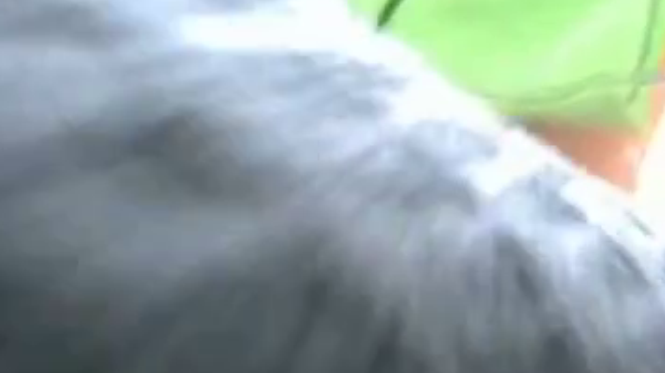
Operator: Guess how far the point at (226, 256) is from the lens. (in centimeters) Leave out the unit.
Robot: 6.3
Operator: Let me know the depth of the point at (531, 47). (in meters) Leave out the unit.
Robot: 0.286
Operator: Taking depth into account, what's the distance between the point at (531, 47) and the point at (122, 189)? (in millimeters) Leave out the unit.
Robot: 259
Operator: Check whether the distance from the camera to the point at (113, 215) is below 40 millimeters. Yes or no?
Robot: No.
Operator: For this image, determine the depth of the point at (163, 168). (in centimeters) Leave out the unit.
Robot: 6.9
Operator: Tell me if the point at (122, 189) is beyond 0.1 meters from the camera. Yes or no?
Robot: No.
